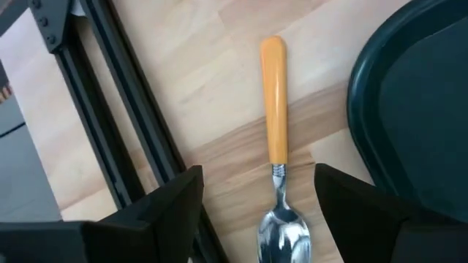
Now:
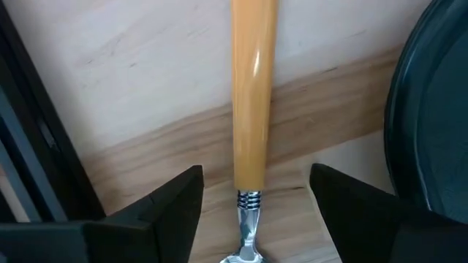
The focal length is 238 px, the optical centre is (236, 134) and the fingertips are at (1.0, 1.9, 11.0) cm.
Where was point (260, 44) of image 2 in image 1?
[278, 82]
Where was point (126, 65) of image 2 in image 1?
[206, 100]
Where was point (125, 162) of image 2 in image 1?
[205, 156]
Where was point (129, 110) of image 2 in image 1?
[207, 125]
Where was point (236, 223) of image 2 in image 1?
[273, 189]
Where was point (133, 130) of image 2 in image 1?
[210, 136]
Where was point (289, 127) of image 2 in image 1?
[300, 126]
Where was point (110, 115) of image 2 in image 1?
[197, 129]
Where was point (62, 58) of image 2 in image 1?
[173, 100]
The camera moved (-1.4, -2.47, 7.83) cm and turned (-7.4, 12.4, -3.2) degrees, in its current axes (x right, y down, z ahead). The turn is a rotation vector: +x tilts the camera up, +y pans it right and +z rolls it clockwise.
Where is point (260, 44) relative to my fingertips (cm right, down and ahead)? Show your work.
Match in image 1: (278, 82)
Lens distortion: small
Corrected for the turn = (278, 82) rotated by (7.4, -12.4, 3.2) degrees = (230, 51)
Shift in x = 230 - 260 = -30 px
Pixels from centre = 230 - 236 = -6 px
Depth = (focal length * move right - pixels from centre * move ahead) / shift = (238 * (-1.4) - (-6) * 7.83) / (-30) = (-333.2 - (-46.98)) / (-30) = -286.22 / (-30) = 9.5 cm
Right of the camera = (x - centre x) * depth / focal length = (260 - 236) * 9.5 / 238 = 1.0 cm
Down from the camera = (y - centre y) * depth / focal length = (44 - 134) * 9.5 / 238 = -3.6 cm
Offset = (right, down, depth) - fingertips = (1.0, -3.6, 9.5) - (1.0, 1.9, 11.0) = (0.0, -5.5, -1.5) cm
Between the fingers? no
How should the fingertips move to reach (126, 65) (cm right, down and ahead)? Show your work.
Match in image 1: (206, 100)
Lens distortion: small
Corrected for the turn = (206, 100) rotated by (7.4, -12.4, 3.2) degrees = (153, 62)
Shift in x = 153 - 126 = 27 px
Pixels from centre = 153 - 236 = -83 px
Depth = (focal length * move right - pixels from centre * move ahead) / shift = (238 * (-1.4) - (-83) * 7.83) / 27 = (-333.2 - (-649.89)) / 27 = 316.69 / 27 = 11.7 cm
Right of the camera = (x - centre x) * depth / focal length = (126 - 236) * 11.7 / 238 = -5.4 cm
Down from the camera = (y - centre y) * depth / focal length = (65 - 134) * 11.7 / 238 = -3.4 cm
Offset = (right, down, depth) - fingertips = (-5.4, -3.4, 11.7) - (1.0, 1.9, 11.0) = (-6.4, -5.3, 0.7) cm
Between the fingers? no
